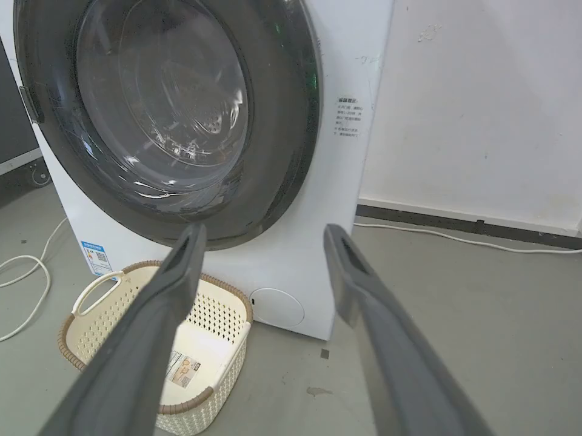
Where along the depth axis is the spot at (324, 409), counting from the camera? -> about 0.535 metres
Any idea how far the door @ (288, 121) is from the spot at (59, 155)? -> about 0.431 metres
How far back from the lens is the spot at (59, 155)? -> about 0.481 metres
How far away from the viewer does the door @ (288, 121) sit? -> about 0.354 metres
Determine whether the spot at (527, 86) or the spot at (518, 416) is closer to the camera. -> the spot at (518, 416)
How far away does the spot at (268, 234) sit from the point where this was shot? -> about 0.500 metres
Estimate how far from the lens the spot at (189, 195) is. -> about 0.488 metres
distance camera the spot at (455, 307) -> about 0.750 metres
